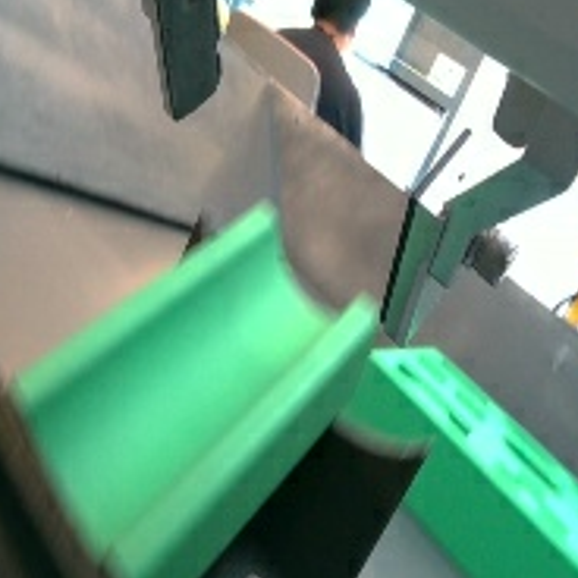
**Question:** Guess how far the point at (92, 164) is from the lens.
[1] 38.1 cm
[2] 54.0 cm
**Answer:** 1

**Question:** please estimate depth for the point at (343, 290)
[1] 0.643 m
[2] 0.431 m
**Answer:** 1

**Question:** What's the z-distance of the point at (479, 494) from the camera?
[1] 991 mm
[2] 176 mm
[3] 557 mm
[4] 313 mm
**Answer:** 4

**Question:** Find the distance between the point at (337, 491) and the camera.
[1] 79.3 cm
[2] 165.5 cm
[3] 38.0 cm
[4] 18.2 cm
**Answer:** 4

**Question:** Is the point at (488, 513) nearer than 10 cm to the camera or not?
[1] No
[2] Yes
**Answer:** 1

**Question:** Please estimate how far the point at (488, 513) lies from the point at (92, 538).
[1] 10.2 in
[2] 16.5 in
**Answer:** 1

